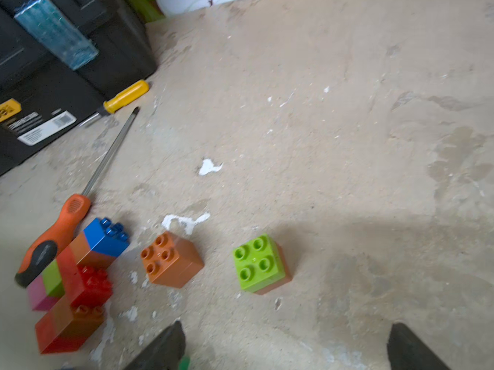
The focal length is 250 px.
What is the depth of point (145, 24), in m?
0.510
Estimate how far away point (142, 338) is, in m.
0.234
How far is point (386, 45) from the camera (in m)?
0.293
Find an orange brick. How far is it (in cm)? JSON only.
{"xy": [170, 258], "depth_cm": 21.1}
